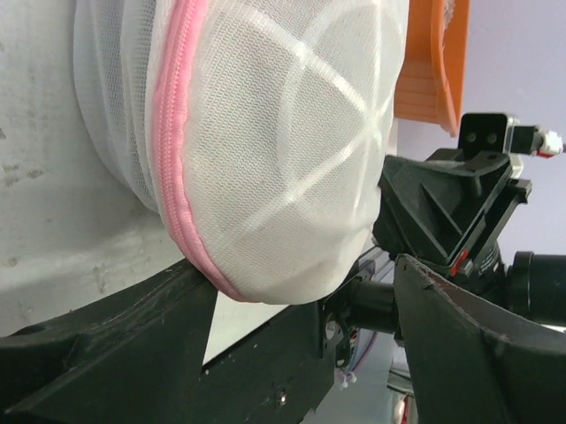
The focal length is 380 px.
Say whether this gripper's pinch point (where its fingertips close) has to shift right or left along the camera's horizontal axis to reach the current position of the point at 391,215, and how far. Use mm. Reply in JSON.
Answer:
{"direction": "right", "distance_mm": 60}

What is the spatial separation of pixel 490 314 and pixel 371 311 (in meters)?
0.386

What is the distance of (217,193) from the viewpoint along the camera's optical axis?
9.9 cm

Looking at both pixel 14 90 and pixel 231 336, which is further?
pixel 231 336

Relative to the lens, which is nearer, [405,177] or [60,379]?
[60,379]

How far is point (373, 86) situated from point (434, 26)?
1.010 ft

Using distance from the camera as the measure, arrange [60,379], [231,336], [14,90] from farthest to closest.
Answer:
[231,336], [14,90], [60,379]

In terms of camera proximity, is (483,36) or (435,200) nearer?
(435,200)

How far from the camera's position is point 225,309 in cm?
27.1

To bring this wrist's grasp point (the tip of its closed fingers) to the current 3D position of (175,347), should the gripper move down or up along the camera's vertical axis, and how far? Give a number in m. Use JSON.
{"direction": "down", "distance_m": 0.019}

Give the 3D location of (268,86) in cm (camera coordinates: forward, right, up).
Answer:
(9.5, -0.3, 3.1)

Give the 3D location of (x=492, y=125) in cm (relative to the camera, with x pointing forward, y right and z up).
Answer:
(29.8, 17.1, 7.0)

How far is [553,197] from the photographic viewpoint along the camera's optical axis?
0.611 meters

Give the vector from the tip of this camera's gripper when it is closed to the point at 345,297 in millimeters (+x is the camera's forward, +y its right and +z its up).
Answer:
(311, 68, -85)

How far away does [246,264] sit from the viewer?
0.370 ft

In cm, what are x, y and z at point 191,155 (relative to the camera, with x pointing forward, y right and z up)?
(9.3, -2.1, 1.3)

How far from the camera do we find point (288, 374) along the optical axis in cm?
35.9

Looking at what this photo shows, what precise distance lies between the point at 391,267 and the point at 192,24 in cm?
65.5

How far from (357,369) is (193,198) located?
52.5cm

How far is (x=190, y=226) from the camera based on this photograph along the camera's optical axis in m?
0.099

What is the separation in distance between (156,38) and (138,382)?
0.251ft

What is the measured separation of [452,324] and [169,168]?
0.238ft

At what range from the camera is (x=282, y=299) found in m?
0.130

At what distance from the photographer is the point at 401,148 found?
72.0 cm

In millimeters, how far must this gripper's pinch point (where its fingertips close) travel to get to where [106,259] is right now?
99

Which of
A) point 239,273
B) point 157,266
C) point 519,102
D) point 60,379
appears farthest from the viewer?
point 519,102

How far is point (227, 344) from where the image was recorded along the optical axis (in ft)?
0.909
